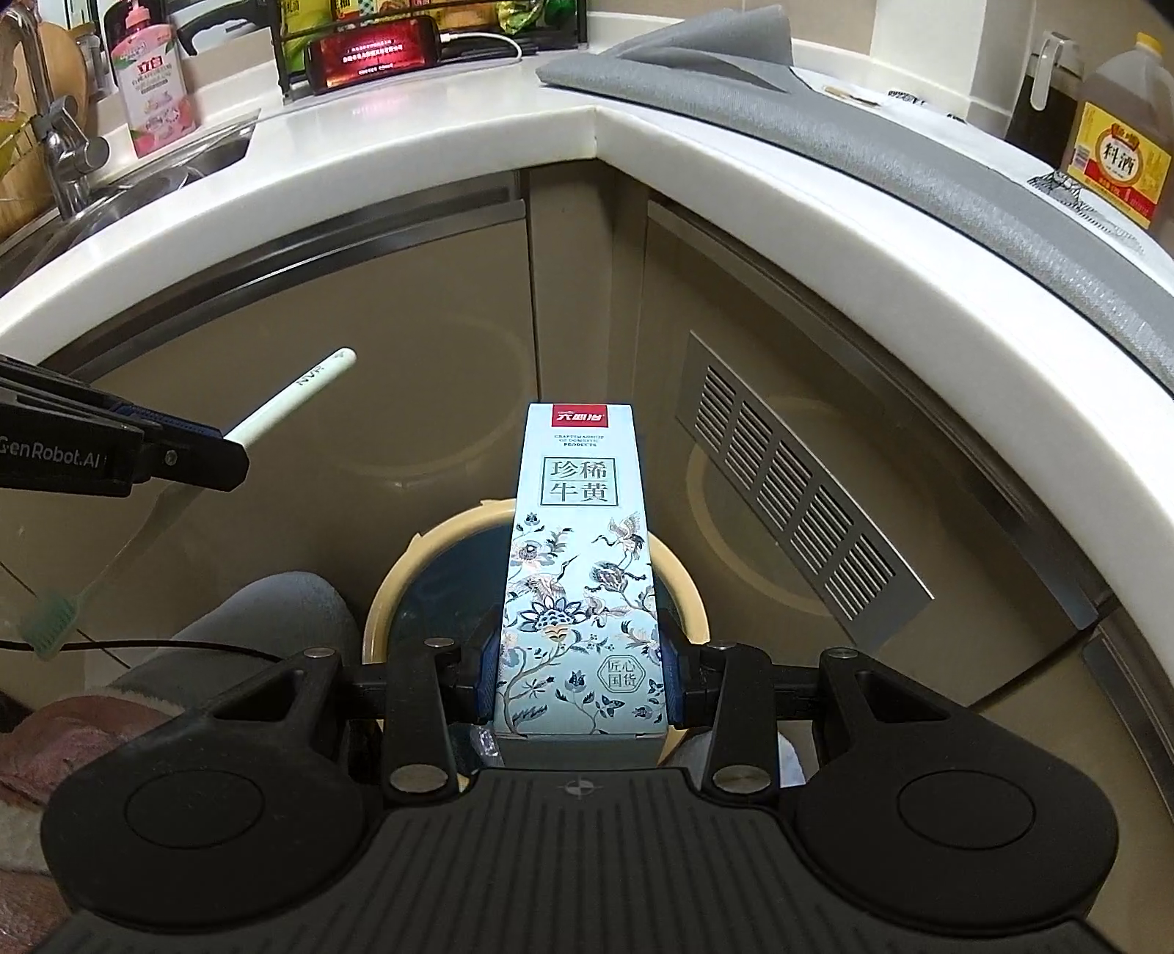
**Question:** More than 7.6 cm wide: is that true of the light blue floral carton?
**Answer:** no

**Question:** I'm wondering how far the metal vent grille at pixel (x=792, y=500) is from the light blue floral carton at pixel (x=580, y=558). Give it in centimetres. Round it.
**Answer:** Roughly 23 cm.

